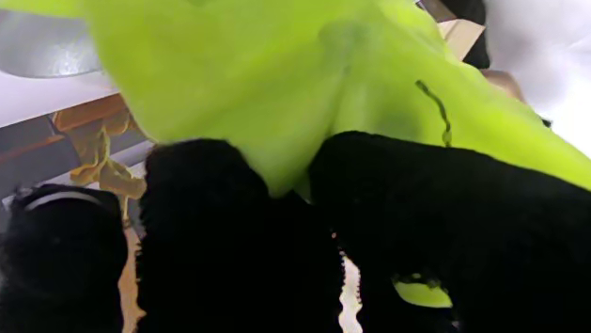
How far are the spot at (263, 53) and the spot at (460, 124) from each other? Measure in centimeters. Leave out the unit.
4.2
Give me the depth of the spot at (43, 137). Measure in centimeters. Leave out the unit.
46.9
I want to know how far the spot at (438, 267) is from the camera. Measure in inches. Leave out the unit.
2.8
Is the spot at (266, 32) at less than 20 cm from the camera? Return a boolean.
True
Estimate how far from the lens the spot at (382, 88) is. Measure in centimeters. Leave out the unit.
10.7
